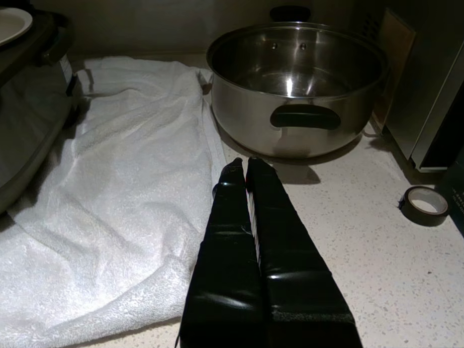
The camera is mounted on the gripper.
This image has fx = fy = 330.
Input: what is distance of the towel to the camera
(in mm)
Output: 410
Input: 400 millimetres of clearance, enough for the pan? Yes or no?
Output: yes
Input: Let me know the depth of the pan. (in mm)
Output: 553
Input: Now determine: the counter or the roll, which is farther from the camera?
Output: roll
